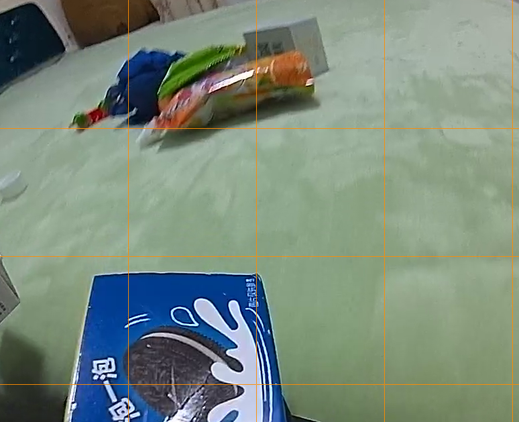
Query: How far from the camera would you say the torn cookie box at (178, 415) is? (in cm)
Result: 8 cm
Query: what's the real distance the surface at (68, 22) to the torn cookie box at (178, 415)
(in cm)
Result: 262 cm
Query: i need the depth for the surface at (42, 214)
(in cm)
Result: 31 cm
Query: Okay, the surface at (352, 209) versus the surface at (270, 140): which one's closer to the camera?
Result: the surface at (352, 209)
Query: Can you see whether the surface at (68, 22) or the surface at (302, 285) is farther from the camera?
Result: the surface at (68, 22)
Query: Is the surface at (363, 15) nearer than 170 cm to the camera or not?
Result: yes
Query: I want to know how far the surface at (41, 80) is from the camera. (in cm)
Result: 144 cm
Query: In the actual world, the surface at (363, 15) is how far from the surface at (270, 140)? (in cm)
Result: 58 cm
